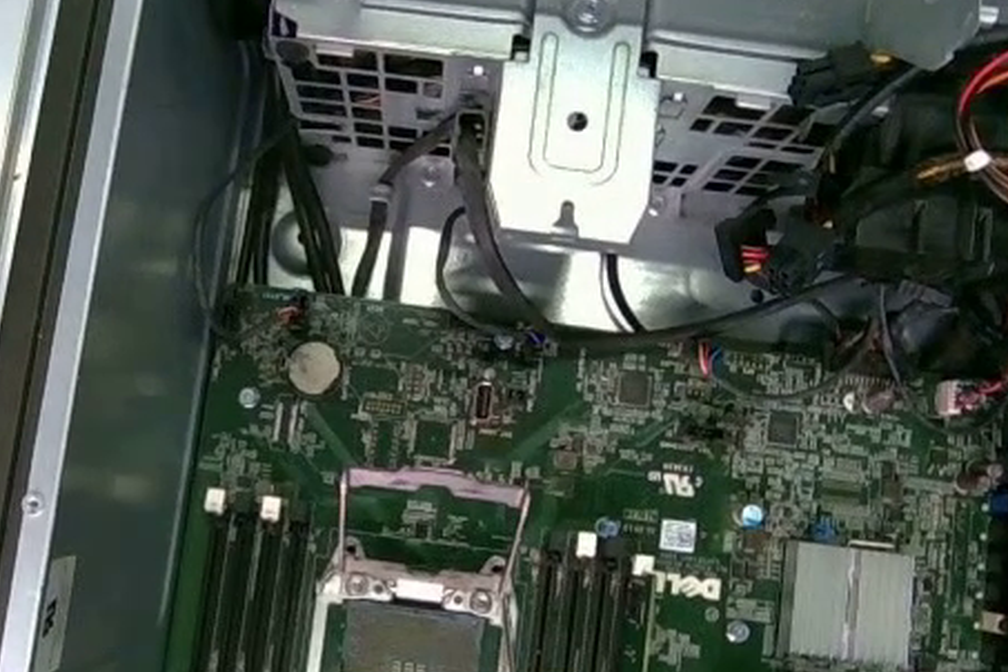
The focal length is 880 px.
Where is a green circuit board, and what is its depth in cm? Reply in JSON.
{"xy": [684, 483], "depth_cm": 33.5}
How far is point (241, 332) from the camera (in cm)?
33.7
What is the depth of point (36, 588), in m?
0.185
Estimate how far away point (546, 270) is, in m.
0.360
